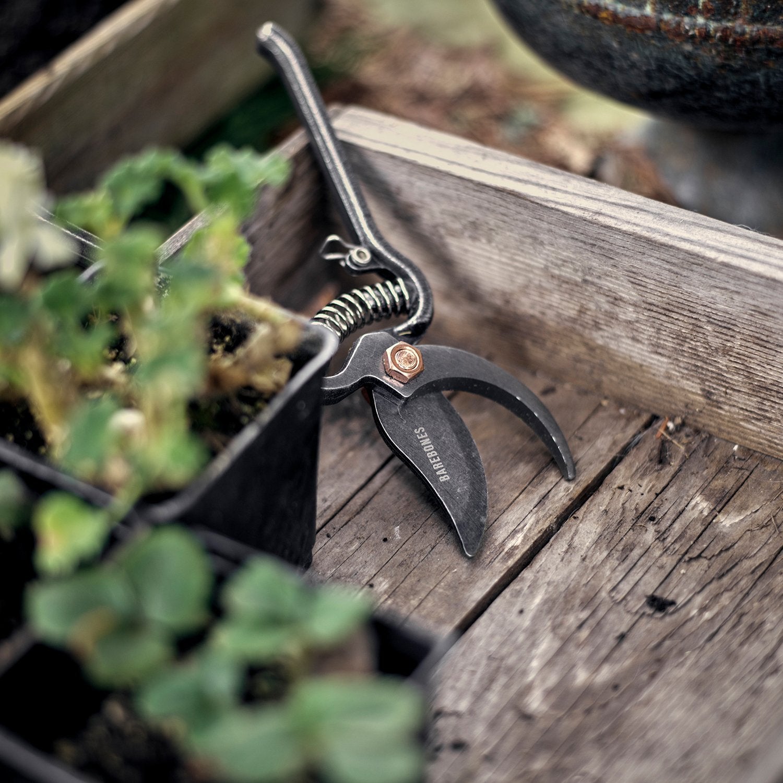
- the metal handle near (344,181) z distance from camera (inches): 19.9
- camera-to-pruning shears near (394,347) distance (inches): 18.2
- the coiled spring near (364,307) minus pixel (24,423) depth (inches): 2.7
- pixel (136,138) depth (from camera) (inches): 25.9
- farther from viewpoint pixel (113,47) vs pixel (549,512): pixel (113,47)
- true distance the pruning shears near (394,347) to the metal handle near (344,181) (inches): 3.0
- measured distance pixel (136,138) to the coiled spring near (364,307) (inches): 9.1
